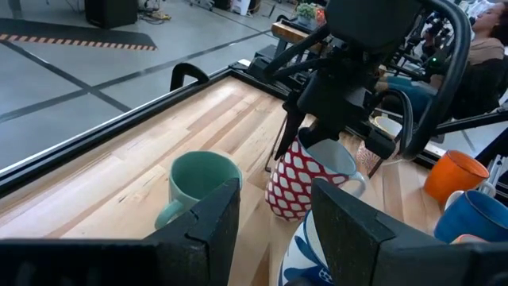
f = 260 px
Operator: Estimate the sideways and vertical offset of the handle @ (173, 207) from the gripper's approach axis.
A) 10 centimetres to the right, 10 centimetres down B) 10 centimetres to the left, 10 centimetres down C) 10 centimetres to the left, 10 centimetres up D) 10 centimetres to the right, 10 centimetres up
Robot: B
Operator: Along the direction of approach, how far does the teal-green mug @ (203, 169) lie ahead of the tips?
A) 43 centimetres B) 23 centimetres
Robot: B
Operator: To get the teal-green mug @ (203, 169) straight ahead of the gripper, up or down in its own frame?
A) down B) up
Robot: A
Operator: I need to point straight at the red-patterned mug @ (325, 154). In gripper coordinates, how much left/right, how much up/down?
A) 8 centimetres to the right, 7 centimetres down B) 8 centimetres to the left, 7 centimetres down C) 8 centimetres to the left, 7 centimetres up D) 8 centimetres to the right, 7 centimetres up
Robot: A
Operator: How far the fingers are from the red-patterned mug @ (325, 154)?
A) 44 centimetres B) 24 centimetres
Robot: B
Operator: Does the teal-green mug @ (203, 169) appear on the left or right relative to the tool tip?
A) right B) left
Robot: B
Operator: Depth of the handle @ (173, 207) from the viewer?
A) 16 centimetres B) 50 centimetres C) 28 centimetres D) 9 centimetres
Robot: C
